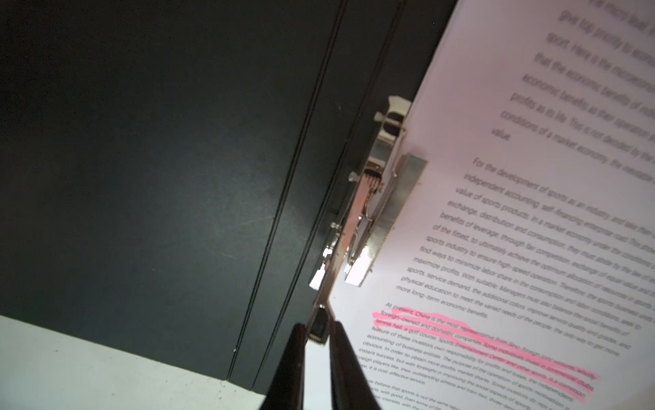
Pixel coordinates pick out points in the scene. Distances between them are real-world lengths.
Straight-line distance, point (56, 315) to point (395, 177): 8.9 in.
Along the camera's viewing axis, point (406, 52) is 3.3 in out.
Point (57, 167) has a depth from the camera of 4.3 in.
